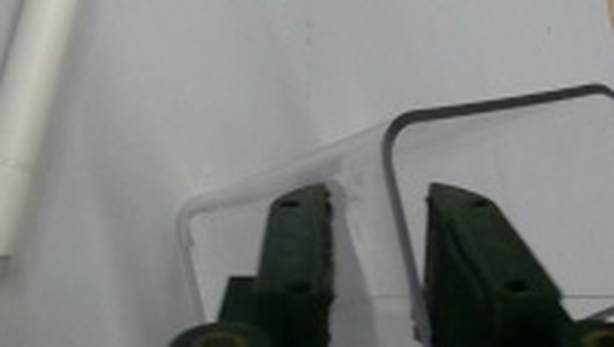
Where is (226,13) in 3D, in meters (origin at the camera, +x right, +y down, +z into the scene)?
(-0.025, -0.049, 0.207)

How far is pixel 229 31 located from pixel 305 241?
0.438 ft

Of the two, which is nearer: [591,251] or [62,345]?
[591,251]

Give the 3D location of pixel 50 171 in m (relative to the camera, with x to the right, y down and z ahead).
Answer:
(-0.066, 0.000, 0.171)

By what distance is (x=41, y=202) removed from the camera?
169 millimetres

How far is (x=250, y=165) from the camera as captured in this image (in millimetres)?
202

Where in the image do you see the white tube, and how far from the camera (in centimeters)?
(34, 59), 16.9 centimeters

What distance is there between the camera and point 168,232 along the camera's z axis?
0.608 ft

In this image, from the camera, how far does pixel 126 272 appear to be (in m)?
0.177

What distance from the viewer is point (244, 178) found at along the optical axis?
0.656 feet

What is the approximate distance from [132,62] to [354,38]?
8.0 centimetres

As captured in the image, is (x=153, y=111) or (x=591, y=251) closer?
(x=591, y=251)

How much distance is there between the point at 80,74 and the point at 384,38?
109 mm

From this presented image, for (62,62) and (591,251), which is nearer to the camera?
(591,251)

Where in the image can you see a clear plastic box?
[506, 211]

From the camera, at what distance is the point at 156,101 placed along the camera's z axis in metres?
0.190

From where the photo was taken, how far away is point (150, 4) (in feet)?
0.637

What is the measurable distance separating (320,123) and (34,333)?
0.349ft

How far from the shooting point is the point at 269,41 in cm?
21.3
